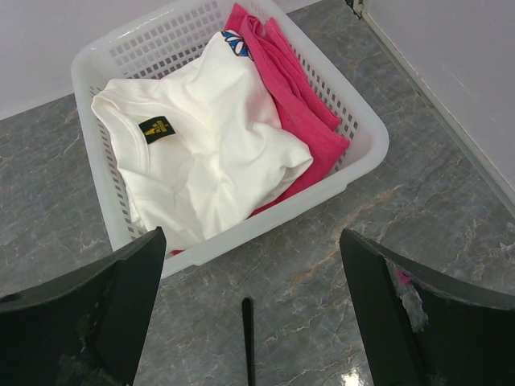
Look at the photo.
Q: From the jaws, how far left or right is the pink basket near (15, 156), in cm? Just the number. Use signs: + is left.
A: not in view
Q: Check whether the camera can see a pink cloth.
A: yep
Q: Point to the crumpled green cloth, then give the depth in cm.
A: not in view
